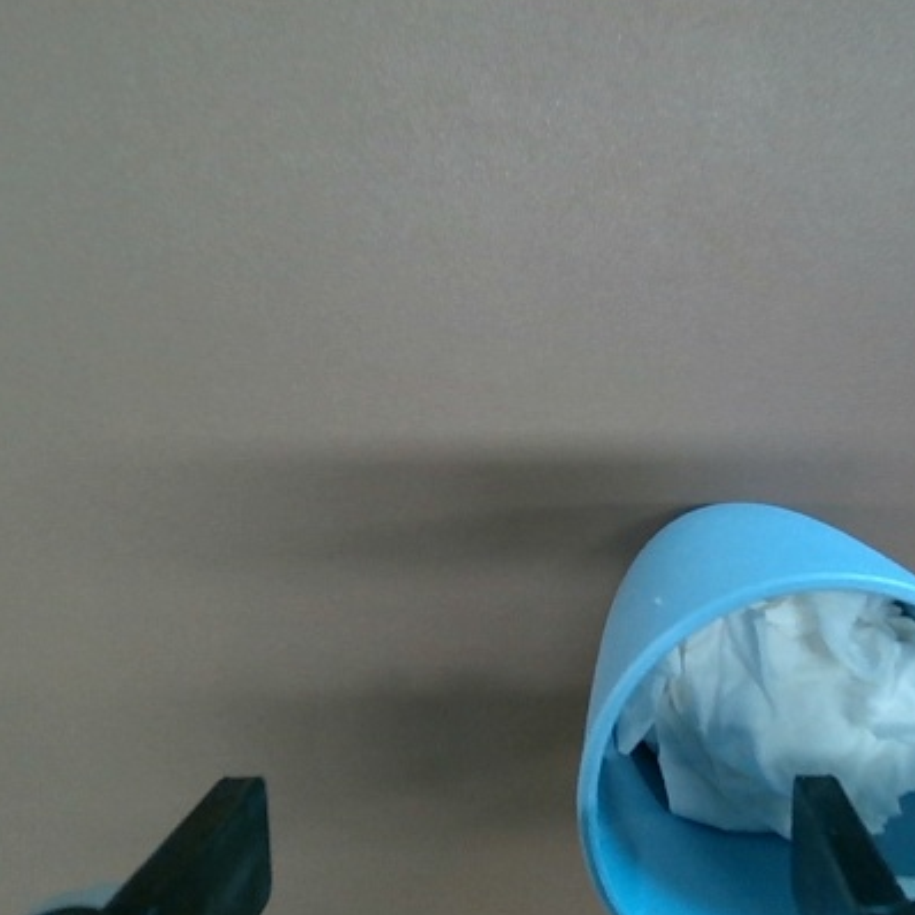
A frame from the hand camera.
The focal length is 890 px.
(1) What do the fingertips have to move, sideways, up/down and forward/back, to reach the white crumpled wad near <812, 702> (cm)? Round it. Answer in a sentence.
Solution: Along the gripper's own axes, the white crumpled wad near <812, 702> is offset from the fingertips by 5 cm to the right, 1 cm up and 1 cm forward.
